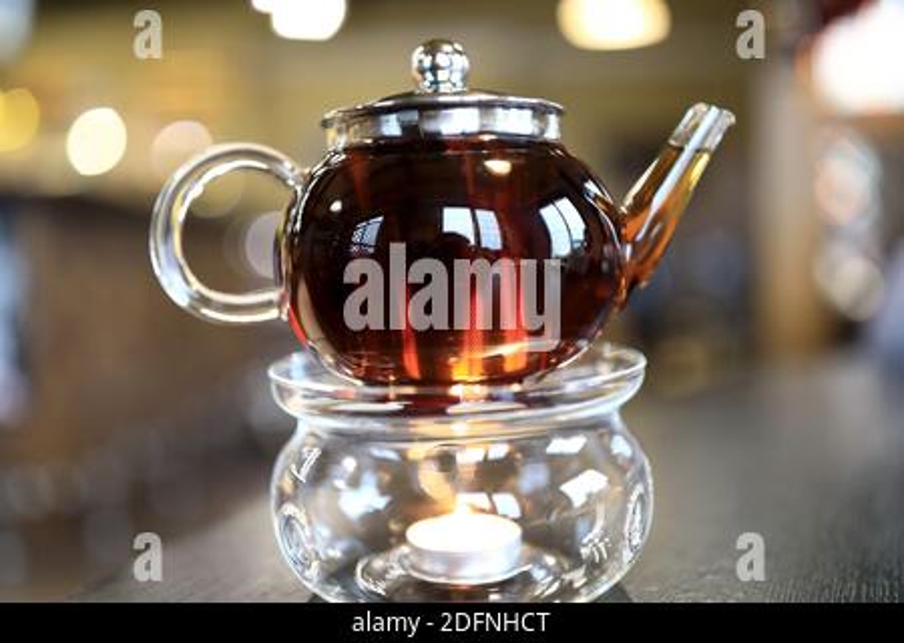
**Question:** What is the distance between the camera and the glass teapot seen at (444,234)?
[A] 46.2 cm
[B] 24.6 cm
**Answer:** A

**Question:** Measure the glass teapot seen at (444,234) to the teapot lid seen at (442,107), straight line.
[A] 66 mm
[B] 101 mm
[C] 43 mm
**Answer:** C

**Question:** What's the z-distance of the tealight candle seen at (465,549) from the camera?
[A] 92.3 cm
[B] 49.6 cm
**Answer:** B

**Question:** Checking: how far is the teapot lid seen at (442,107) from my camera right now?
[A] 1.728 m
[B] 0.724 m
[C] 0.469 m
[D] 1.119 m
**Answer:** C

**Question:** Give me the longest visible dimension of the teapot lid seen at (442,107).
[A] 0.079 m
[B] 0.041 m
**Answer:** A

